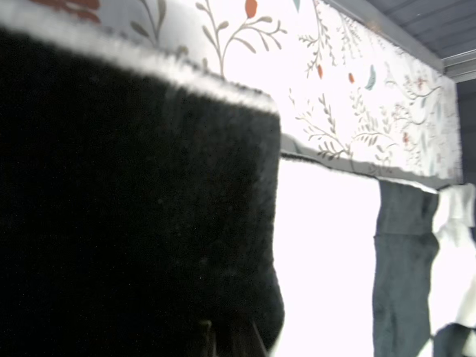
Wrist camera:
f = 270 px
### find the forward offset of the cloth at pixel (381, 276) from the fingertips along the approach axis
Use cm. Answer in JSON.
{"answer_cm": 8.4}

